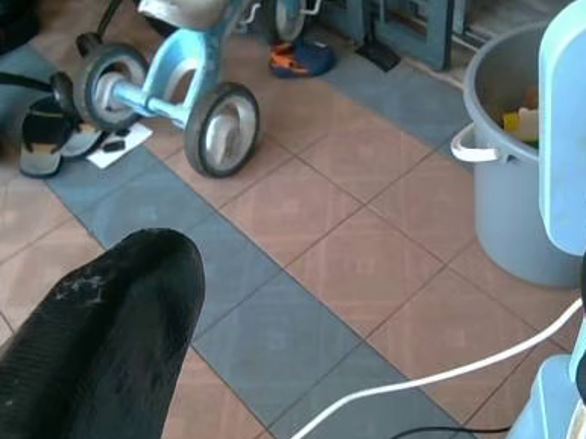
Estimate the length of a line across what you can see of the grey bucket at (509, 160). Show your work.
Physical span ~ 36.4 cm
Edges: (491, 41), (527, 280)
Apparent span = sqrt((527 - 491)**2 + (280 - 41)**2) = 242 px
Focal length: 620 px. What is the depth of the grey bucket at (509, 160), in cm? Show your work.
Depth = focal length * physical span / apparent span = 620 * 36.4 / 242 = 93.3 cm
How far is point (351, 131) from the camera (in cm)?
120.4
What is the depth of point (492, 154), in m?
0.773
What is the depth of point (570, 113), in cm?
35.8
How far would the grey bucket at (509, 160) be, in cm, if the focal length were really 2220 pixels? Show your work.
Depth = focal length * physical span / apparent span = 2220 * 36.4 / 242 = 333.9 cm
